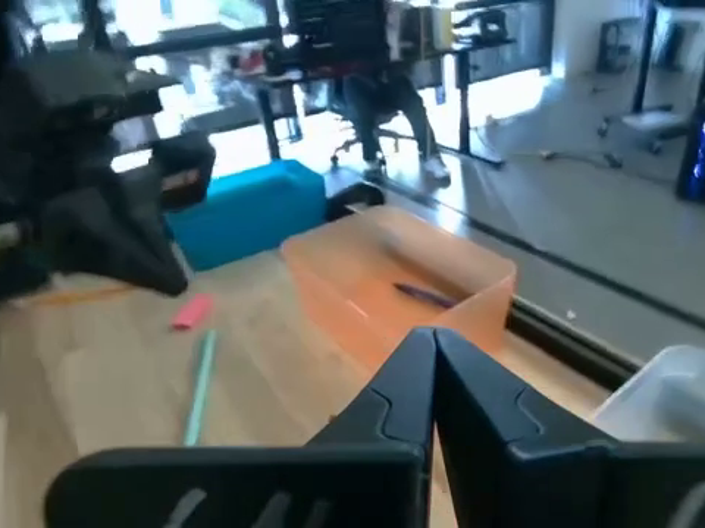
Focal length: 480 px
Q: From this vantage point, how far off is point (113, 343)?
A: 460 millimeters
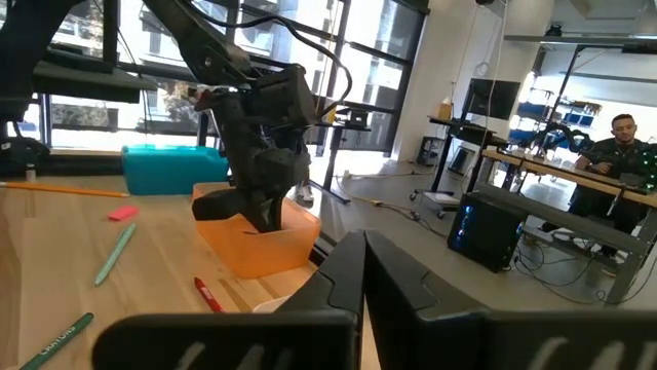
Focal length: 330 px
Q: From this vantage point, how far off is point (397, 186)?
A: 4479 millimeters
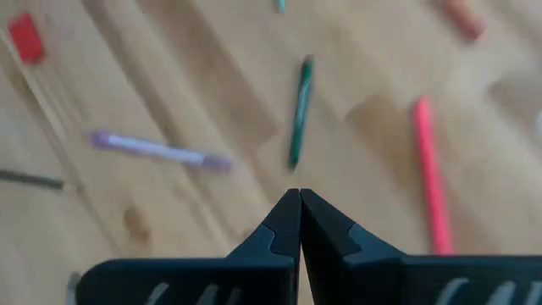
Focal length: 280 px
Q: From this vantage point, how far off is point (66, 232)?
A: 246 millimeters
